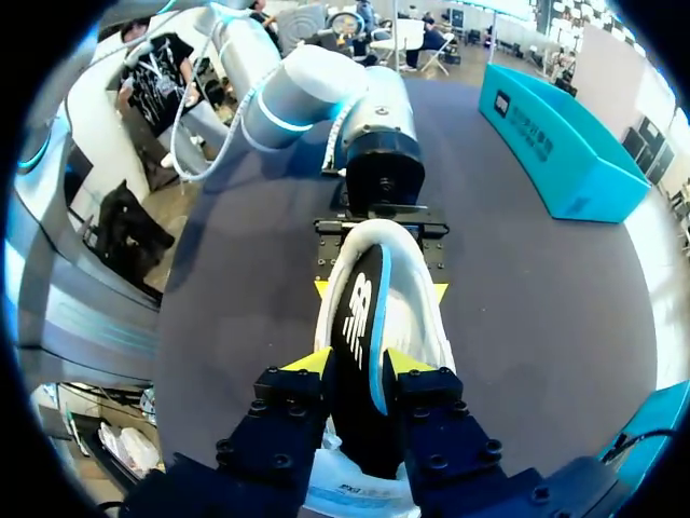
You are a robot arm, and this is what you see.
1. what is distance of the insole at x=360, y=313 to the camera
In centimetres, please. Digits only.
13.1
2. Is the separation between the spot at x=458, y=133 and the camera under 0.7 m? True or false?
true
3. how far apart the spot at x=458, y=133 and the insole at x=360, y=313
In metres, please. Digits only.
0.422
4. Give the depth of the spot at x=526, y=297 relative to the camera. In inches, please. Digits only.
8.6
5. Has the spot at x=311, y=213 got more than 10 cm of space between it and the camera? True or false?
true
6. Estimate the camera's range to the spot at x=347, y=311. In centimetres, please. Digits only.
14.3
